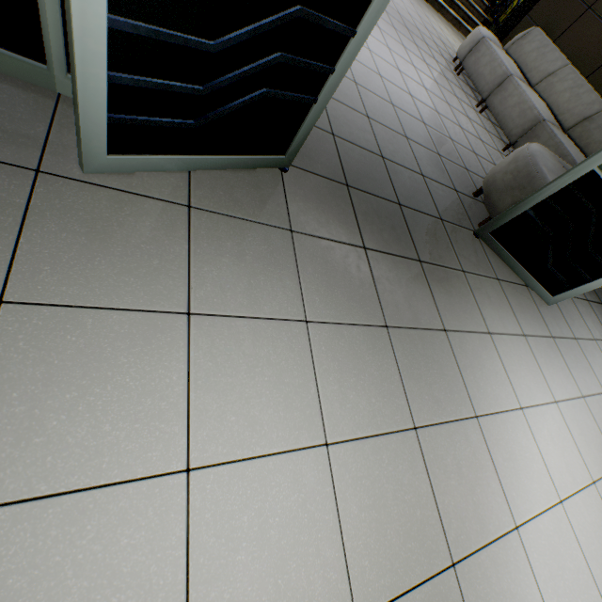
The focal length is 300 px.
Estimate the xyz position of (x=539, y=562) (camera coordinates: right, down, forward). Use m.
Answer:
(1.12, 1.23, 1.42)

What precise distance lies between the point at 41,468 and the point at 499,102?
21.4ft

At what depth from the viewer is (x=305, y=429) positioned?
3.68ft

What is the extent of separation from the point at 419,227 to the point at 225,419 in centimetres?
194

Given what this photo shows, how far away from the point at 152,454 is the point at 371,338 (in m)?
1.03

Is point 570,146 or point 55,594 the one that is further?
point 570,146

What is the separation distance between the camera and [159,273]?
1100mm

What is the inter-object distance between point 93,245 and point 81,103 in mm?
420

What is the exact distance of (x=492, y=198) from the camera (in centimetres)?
273

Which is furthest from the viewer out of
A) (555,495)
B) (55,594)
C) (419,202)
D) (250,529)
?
(419,202)

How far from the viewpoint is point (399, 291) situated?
1.79 meters

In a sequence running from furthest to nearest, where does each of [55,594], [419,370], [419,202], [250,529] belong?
[419,202] > [419,370] > [250,529] > [55,594]

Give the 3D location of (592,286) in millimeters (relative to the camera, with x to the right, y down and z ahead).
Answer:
(2471, -124, 2555)

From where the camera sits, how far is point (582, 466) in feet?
6.44

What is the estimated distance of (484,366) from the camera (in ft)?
6.21

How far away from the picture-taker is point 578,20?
4.70 meters

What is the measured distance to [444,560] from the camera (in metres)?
1.18

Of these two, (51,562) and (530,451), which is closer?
(51,562)

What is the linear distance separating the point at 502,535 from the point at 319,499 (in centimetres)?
100

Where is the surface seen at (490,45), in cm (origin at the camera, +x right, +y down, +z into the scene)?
(314, -423, 498)

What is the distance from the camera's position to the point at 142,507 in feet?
2.63

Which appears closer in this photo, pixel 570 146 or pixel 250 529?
pixel 250 529

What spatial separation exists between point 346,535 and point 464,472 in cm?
73
